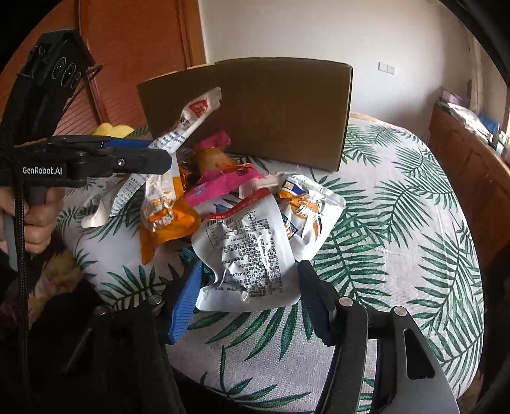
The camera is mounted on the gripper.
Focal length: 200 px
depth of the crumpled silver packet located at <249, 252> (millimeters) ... 109
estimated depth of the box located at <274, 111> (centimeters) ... 19
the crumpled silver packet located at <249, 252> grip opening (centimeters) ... 5
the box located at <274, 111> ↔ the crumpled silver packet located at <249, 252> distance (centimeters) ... 15
